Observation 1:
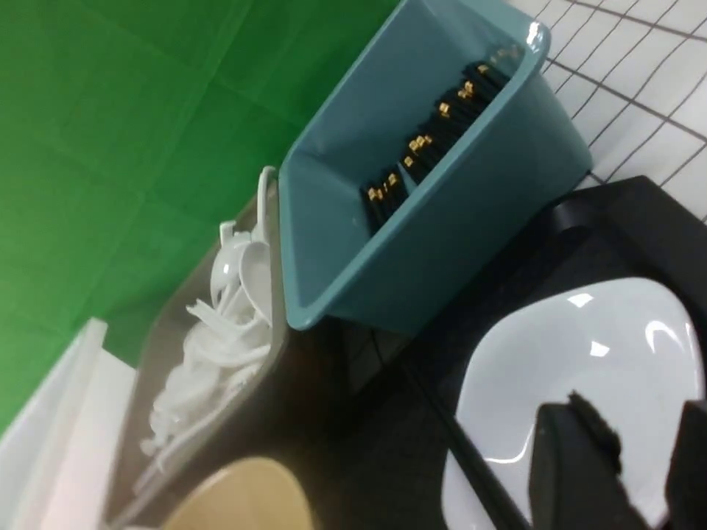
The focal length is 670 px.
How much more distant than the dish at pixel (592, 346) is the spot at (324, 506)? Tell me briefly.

13.4 cm.

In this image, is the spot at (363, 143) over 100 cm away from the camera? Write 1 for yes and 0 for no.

0

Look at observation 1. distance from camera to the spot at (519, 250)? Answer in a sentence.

I'd say 39.9 cm.

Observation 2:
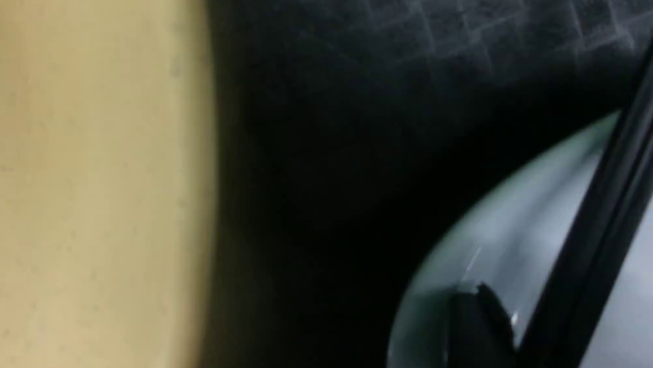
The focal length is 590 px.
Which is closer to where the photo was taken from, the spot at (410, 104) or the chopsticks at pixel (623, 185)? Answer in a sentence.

The chopsticks at pixel (623, 185) sit closer.

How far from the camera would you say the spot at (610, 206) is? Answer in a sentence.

I'd say 10.0 cm.

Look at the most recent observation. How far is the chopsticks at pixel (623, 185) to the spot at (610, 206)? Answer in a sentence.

It comes to 0.4 cm.

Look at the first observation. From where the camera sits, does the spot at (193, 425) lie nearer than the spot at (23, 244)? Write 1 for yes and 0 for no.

1

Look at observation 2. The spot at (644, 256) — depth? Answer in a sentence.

That's 13.4 cm.

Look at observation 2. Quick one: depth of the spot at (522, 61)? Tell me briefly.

12.8 cm, roughly.

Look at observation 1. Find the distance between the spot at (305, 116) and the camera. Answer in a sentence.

The spot at (305, 116) sits about 65.8 cm away.

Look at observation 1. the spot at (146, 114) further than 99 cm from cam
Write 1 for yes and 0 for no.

0

